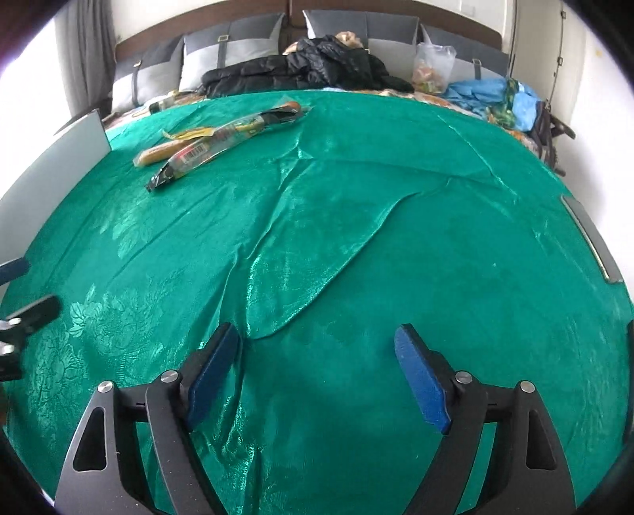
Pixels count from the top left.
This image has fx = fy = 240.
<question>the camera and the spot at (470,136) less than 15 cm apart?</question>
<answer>no</answer>
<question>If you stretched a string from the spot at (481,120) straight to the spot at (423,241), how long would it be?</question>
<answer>around 53.6 cm</answer>
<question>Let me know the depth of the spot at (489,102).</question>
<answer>around 80.3 cm</answer>
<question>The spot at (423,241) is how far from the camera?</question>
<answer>around 16.0 cm</answer>
